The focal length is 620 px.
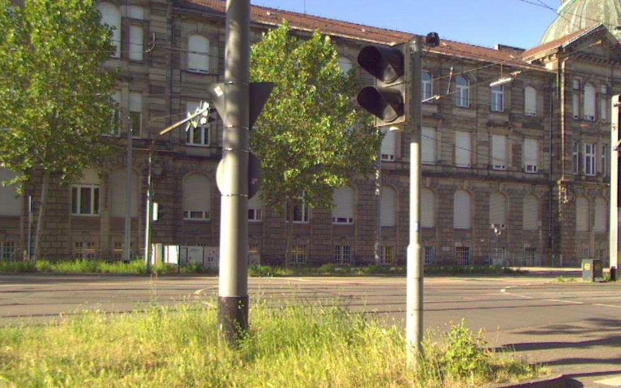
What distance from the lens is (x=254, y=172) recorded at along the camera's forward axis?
7223mm

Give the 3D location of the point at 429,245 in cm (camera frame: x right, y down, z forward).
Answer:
(896, 374, 4720)

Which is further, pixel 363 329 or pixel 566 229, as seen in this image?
pixel 566 229

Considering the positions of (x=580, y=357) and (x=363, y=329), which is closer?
(x=363, y=329)

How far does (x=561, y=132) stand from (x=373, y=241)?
2344 cm

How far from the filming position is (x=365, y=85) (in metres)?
6.07

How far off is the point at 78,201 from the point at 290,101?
556 inches

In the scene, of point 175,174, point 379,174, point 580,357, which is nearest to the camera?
point 580,357

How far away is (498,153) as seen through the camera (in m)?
50.8

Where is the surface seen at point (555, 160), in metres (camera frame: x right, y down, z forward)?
(20.19, -2.62, 52.29)

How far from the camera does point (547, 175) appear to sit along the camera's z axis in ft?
171

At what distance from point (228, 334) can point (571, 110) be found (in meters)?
52.9

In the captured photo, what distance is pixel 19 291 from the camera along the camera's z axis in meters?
13.1

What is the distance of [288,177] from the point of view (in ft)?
101

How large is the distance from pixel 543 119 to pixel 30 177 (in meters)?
39.7

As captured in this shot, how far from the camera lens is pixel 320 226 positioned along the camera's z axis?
42902mm

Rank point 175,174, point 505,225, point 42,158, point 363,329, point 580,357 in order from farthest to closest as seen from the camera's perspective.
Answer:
point 505,225, point 175,174, point 42,158, point 580,357, point 363,329

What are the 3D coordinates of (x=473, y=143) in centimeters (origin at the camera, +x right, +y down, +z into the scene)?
(1272, -375, 4948)

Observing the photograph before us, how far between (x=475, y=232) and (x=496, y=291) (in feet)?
111

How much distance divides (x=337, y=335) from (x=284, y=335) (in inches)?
26.9

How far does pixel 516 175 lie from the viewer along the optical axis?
167 feet

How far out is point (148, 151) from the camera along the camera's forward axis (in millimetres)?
36971

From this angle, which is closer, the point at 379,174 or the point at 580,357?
the point at 580,357
